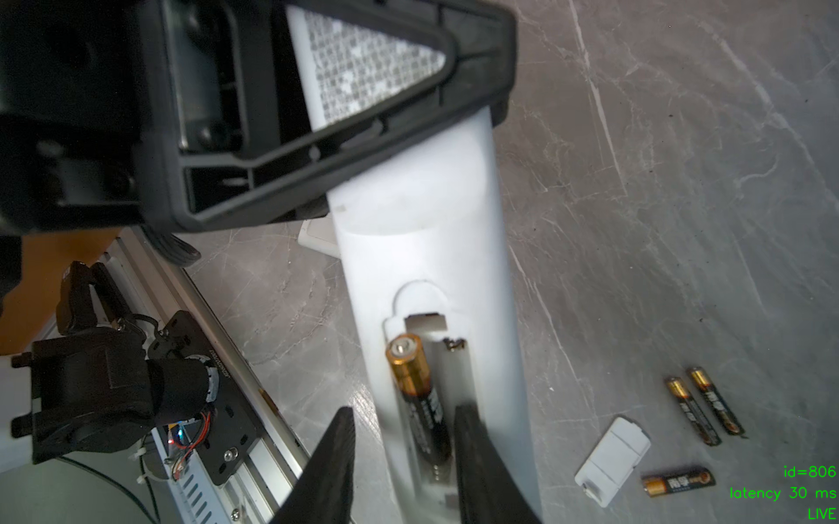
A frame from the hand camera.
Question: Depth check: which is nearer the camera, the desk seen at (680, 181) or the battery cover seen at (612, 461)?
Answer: the battery cover

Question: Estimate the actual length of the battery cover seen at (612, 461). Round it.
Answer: about 6 centimetres

